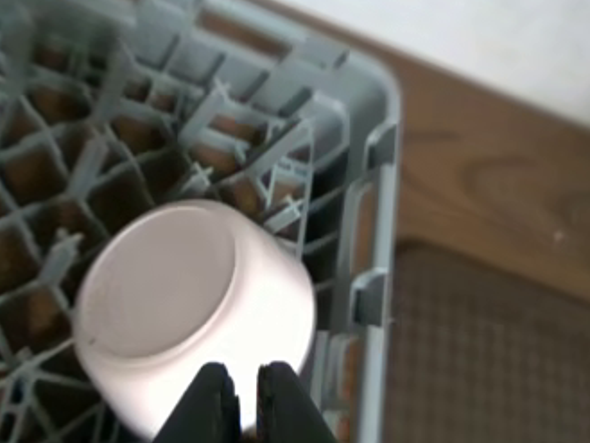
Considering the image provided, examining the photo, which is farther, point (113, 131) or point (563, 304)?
point (563, 304)

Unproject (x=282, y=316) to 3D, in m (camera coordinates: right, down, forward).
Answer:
(-0.006, 0.042, 0.266)

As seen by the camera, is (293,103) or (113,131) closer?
(113,131)

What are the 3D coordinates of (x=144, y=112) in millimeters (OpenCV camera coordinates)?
(-98, -71, 368)

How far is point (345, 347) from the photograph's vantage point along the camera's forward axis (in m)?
0.329

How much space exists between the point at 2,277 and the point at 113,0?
0.557 feet

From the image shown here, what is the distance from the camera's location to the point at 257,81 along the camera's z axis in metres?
0.388

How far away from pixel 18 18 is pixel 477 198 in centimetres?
38.5

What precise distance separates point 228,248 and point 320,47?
156 millimetres

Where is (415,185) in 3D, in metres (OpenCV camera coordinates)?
(0.096, -0.030, 0.486)

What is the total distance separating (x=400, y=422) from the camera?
1.357 ft

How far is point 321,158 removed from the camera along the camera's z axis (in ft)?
1.360

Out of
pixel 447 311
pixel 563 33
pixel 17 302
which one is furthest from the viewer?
pixel 563 33

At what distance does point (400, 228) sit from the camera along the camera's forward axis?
1.525 feet

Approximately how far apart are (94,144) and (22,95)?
3.01 inches

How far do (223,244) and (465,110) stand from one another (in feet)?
1.159

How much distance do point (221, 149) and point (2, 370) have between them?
0.194 metres

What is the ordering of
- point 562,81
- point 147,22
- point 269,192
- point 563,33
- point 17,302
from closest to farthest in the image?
point 17,302
point 147,22
point 269,192
point 563,33
point 562,81

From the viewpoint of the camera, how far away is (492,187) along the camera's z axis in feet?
1.728

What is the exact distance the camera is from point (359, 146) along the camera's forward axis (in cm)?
37.6

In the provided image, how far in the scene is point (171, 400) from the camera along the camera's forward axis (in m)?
0.245

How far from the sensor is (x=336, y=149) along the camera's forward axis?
40.2cm

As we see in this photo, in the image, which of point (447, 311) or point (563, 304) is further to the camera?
point (563, 304)
